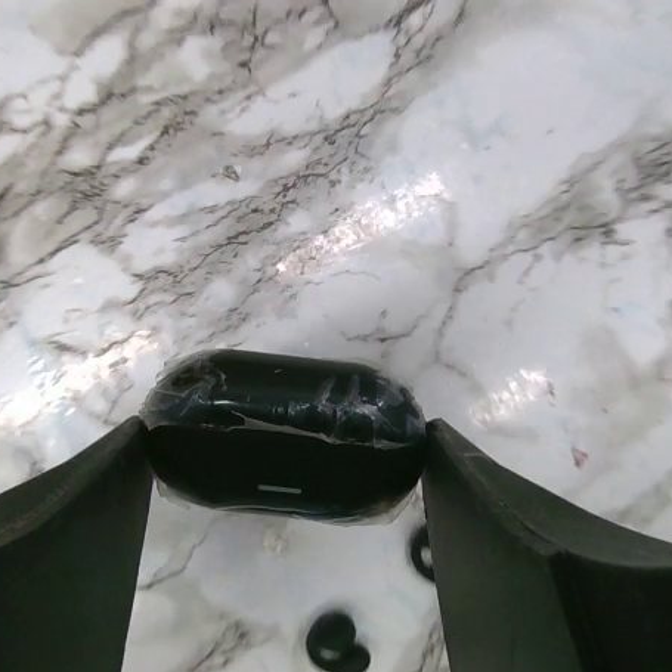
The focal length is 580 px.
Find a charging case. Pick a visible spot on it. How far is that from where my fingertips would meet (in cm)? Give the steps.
Where the fingertips would meet: at (289, 434), depth ~ 14.9 cm
Charging case: at (281, 451), depth ~ 12.7 cm
Ahead = object depth - fingertip depth = 12.7 - 14.9 = -2.2 cm
Right of the fingertips ~ -0.1 cm
Down from the fingertips ~ 0.1 cm
Straight-line distance = sqrt(ahead**2 + right**2 + down**2) = sqrt((-2.2)**2 + (-0.1)**2 + 0.1**2) = 2.2 cm
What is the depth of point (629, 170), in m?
0.245
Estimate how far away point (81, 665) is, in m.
0.100
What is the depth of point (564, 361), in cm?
24.2
